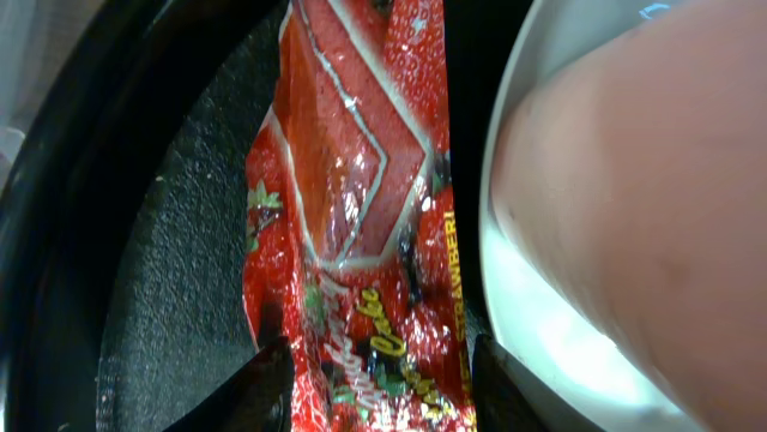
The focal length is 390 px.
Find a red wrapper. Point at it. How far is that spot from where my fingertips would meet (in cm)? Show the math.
Where the fingertips would meet: pixel (380, 354), depth ~ 9.5 cm
Red wrapper: pixel (352, 274), depth ~ 8.4 cm
Ahead = object depth - fingertip depth = 8.4 - 9.5 = -1.1 cm
Right of the fingertips ~ -0.6 cm
Down from the fingertips ~ -2.1 cm
Total distance = sqrt(ahead**2 + right**2 + down**2) = sqrt((-1.1)**2 + (-0.6)**2 + (-2.1)**2) = 2.4 cm
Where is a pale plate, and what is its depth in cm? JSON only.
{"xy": [577, 360], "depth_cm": 12.2}
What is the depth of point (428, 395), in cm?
8.5
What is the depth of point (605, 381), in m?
0.126
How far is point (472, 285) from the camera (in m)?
0.112
